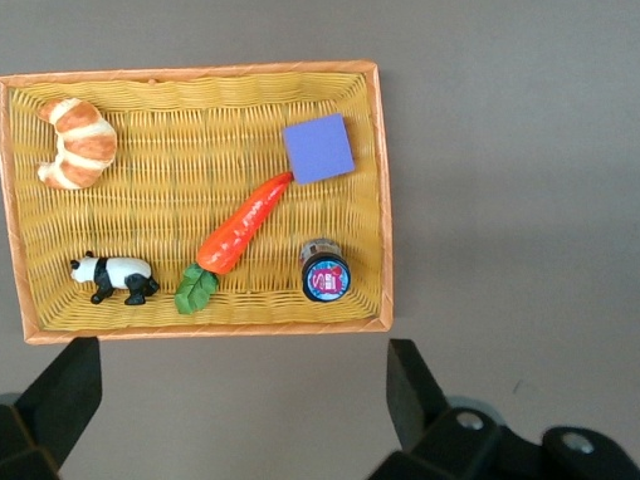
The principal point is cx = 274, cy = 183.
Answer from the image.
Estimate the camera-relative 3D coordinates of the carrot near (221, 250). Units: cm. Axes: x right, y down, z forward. (-5.7, 7.3, 52.9)
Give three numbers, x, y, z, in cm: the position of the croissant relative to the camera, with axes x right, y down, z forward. (-19.6, -4.8, 50.9)
